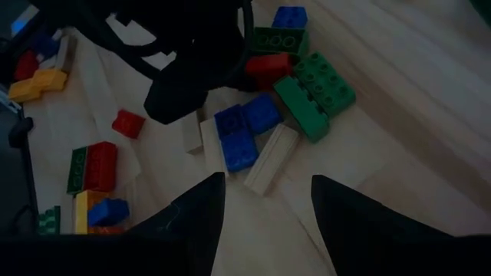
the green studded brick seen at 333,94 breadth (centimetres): 3
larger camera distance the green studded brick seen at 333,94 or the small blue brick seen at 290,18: small blue brick
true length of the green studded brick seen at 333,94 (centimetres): 7
